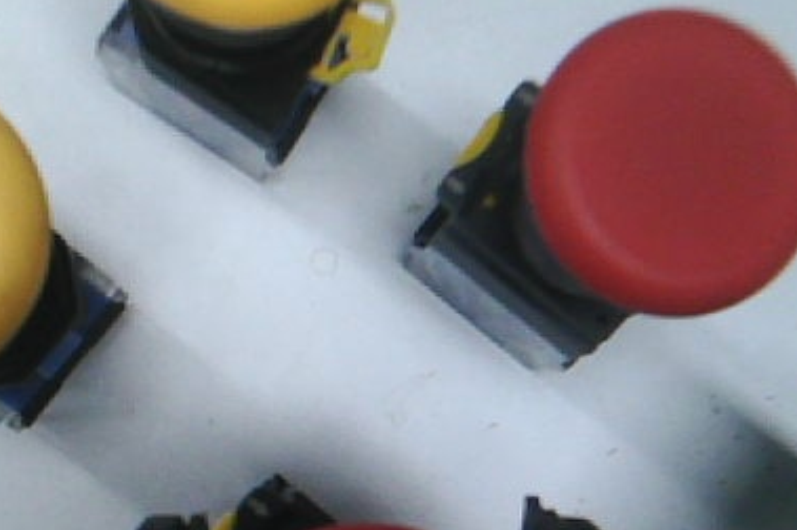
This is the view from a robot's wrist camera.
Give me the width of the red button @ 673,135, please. 4cm
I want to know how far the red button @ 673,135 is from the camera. 13cm
